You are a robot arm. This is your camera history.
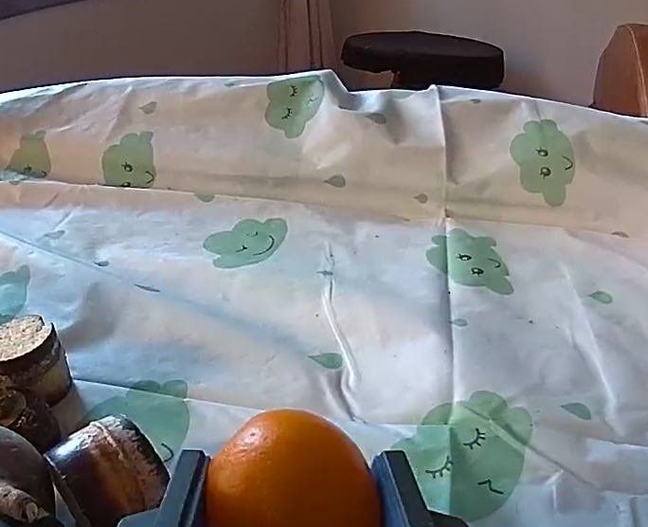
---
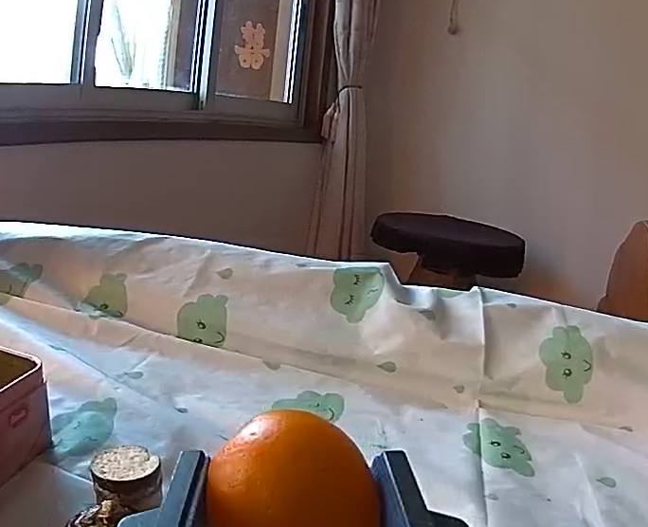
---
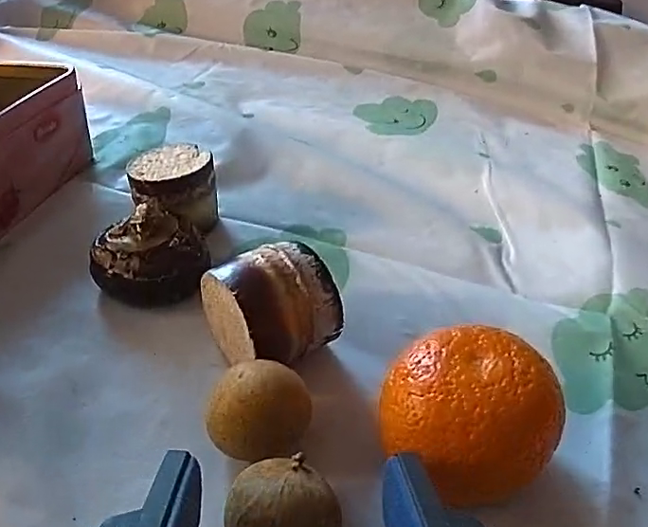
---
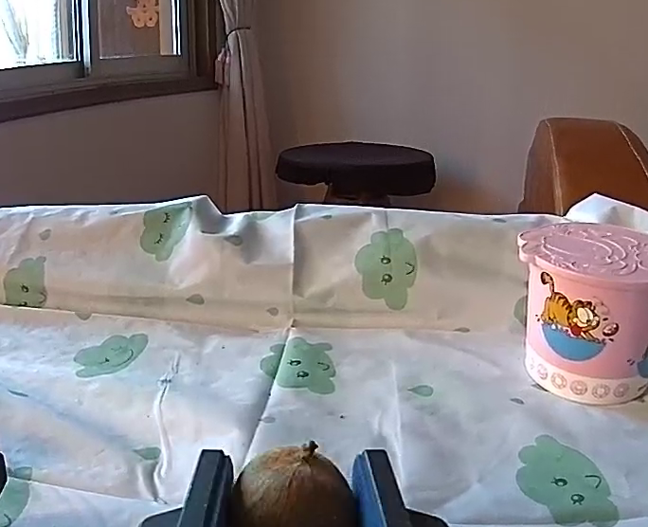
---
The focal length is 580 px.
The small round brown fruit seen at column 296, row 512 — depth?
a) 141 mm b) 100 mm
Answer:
b
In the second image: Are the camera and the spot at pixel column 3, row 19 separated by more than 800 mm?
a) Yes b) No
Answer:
a
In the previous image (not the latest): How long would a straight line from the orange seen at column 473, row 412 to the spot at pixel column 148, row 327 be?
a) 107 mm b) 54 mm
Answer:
a
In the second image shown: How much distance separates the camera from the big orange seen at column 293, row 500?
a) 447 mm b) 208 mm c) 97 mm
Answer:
c
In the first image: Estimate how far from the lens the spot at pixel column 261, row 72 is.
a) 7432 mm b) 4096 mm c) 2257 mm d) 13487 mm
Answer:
c
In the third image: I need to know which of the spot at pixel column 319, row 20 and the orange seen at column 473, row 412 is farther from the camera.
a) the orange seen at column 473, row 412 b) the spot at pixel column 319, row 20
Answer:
b
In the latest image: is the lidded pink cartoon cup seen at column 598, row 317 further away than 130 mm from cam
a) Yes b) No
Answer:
a
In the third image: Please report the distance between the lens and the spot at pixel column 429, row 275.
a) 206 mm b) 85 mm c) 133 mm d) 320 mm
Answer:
a
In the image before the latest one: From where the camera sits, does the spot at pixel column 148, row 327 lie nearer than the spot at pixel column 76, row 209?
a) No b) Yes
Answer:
b
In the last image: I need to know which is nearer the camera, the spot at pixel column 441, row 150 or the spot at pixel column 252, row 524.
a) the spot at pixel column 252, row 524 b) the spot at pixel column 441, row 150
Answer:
a
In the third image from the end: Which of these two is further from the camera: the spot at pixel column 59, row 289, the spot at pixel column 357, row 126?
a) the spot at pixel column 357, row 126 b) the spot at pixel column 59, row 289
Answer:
a
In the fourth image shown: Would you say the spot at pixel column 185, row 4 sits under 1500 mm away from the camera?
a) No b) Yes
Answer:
a
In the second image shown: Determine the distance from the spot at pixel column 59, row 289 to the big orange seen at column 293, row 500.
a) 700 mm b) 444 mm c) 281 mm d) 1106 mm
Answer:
b
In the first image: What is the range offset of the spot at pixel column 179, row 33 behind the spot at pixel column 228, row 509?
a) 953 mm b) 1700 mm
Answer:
b
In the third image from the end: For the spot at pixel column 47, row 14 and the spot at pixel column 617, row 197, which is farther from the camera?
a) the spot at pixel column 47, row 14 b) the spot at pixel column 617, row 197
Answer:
b
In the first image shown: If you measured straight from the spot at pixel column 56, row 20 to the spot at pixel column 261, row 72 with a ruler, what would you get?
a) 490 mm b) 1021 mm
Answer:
b
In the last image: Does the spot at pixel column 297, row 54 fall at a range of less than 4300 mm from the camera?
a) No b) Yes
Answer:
b
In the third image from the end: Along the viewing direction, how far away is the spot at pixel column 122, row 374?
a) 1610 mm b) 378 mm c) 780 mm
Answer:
b
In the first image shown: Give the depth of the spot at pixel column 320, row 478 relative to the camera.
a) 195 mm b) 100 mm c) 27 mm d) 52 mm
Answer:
b
